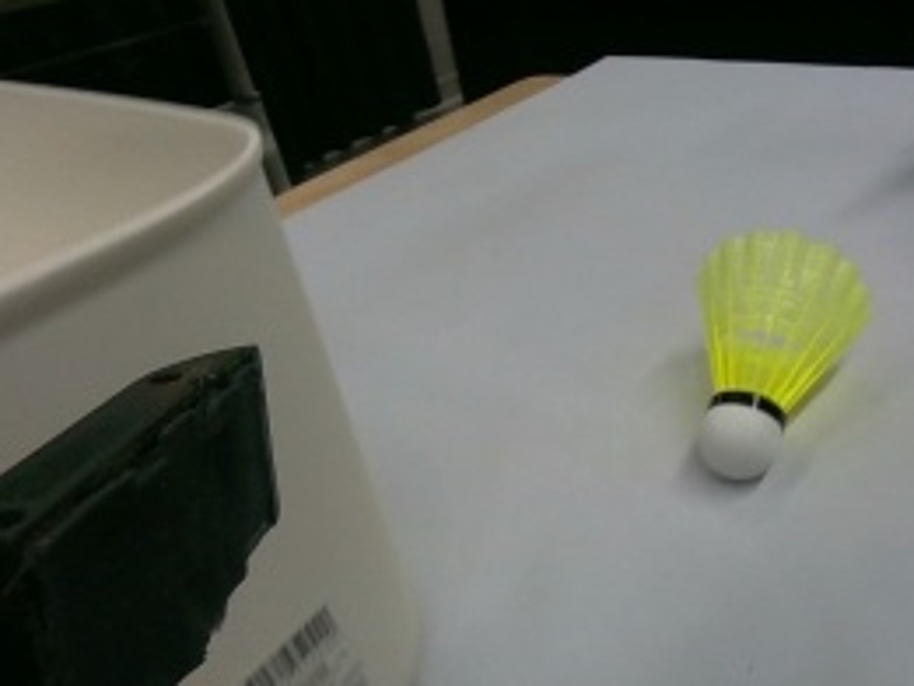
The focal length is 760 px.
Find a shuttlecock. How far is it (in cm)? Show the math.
Pixel: (782, 292)
Endpoints: (783, 433), (787, 233)
Size in pixels = √((787 - 783)² + (433 - 233)²) = 200 px
Real size ≈ 7.1 cm
Depth = focal length · real size / size in pixels = 760 · 7.1 / 200 = 27.0 cm
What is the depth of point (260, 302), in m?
0.13
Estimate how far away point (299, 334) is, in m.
0.14
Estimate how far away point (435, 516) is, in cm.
26.0
